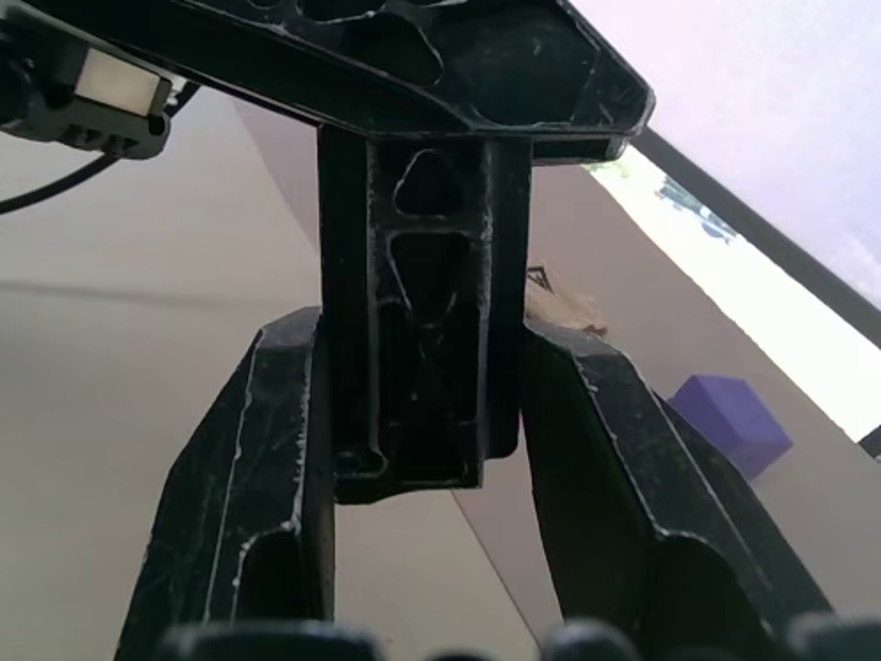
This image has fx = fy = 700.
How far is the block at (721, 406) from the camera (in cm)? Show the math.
Real size ~ 6.9 cm
Endpoints: (693, 378), (774, 459)
Apparent size = sqrt((774 - 693)**2 + (459 - 378)**2) = 115 px
Distance from the camera = focal length * real size / apparent size = 700 * 6.9 / 115 = 42.0 cm
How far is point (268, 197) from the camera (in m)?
0.46
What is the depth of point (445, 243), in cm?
8.4
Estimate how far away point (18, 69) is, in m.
0.09
